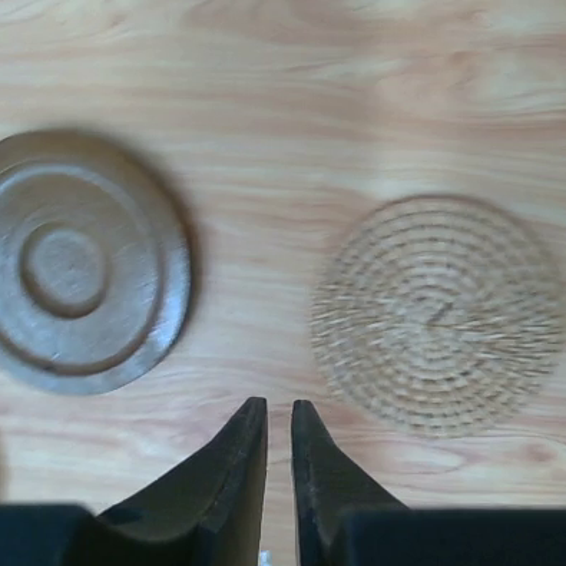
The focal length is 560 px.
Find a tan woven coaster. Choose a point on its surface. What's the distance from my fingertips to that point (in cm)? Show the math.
Where the fingertips would meet: pixel (278, 413), depth ≈ 14.9 cm
Tan woven coaster: pixel (439, 318), depth ≈ 22.6 cm
Ahead = object depth − fingertip depth = 22.6 − 14.9 = 7.7 cm
Right of the fingertips ≈ 6.2 cm
Down from the fingertips ≈ -2.8 cm
Distance = √(ahead² + right² + down²) = √(7.7² + 6.2² + (-2.8)²) = 10.3 cm
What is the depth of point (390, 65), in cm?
20.7
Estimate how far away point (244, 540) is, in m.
0.09
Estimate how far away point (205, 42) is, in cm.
21.3
